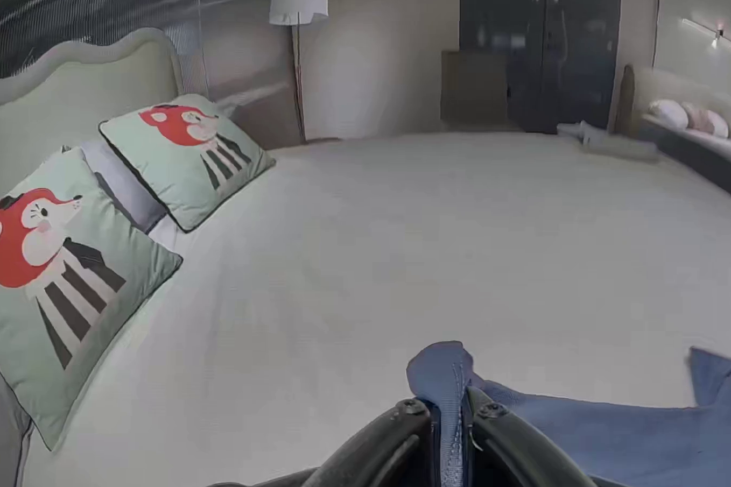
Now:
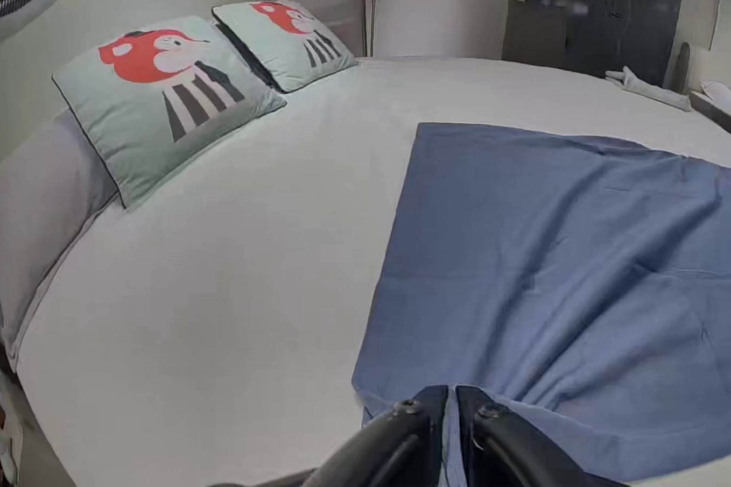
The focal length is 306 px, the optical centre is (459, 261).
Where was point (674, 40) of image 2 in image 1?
[616, 64]
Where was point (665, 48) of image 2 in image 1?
[608, 73]
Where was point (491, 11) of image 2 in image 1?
[424, 62]
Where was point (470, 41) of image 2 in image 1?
[405, 97]
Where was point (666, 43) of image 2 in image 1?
[609, 68]
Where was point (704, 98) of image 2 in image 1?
[654, 120]
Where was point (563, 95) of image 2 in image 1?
[517, 193]
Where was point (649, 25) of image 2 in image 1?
[589, 52]
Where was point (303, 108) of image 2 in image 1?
[194, 280]
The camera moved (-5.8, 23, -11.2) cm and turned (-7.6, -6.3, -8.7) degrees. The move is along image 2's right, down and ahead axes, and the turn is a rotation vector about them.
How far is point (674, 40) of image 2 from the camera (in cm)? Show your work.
Match in image 1: (616, 64)
Lens distortion: too large to triangulate
Depth by eye ≈ 190.0 cm
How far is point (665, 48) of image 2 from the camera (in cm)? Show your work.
Match in image 1: (608, 73)
Lens distortion: too large to triangulate
Depth by eye ≈ 198.9 cm
